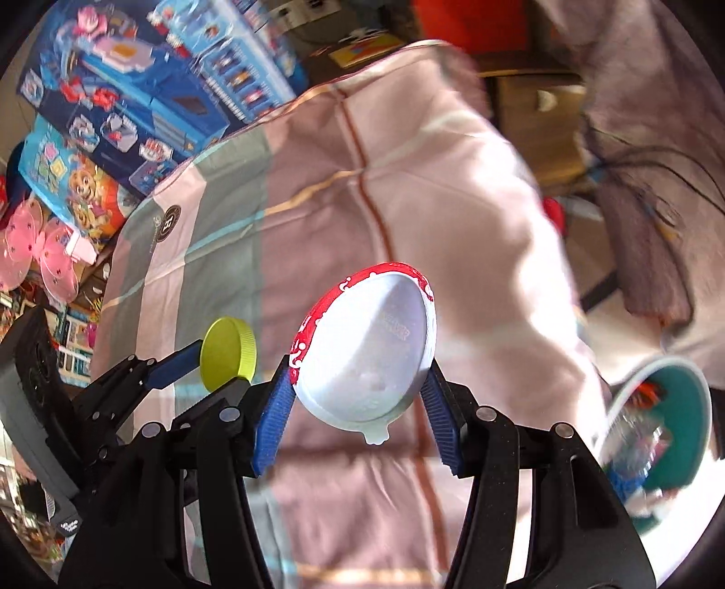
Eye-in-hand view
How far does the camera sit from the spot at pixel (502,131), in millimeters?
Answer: 396 mm
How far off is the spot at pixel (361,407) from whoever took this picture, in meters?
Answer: 0.101 m
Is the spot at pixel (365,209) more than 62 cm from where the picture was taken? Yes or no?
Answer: no
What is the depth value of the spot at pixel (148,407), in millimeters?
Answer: 293 mm
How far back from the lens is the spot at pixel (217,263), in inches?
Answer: 13.0 in
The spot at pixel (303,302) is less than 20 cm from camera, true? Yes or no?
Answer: no
